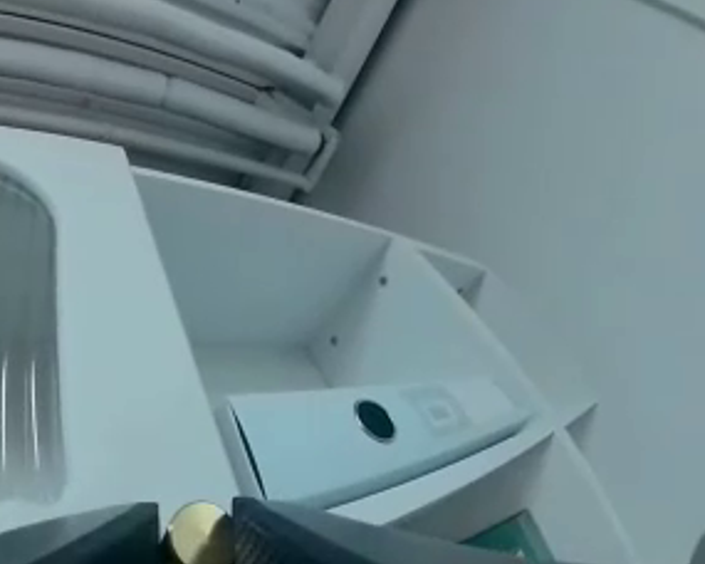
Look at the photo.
distant one of the brass knob, the point at (x=382, y=458): the point at (x=382, y=458)
the point at (x=394, y=439) to the point at (x=399, y=134) dist: 44.8 inches
the point at (x=384, y=481) distance from lens: 8.2 inches
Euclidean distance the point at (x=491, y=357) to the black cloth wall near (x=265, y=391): not in the image
